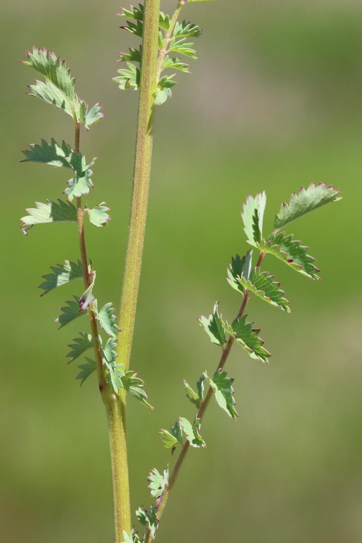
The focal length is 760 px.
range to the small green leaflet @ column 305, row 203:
0.15 metres
